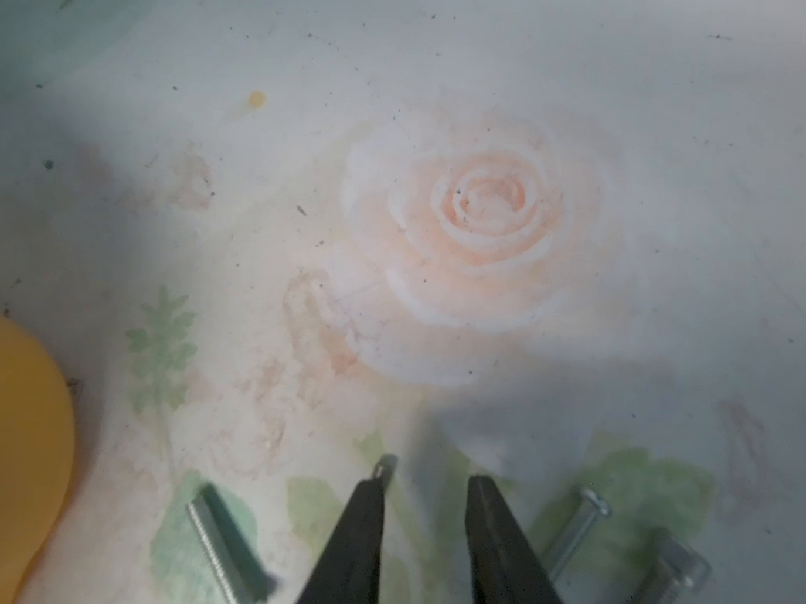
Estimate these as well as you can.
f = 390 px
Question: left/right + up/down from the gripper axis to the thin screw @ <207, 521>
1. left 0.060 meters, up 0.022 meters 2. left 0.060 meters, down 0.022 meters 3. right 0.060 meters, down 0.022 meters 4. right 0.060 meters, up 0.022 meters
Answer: 2.

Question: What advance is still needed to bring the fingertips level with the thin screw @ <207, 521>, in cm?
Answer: 0.8 centimeters

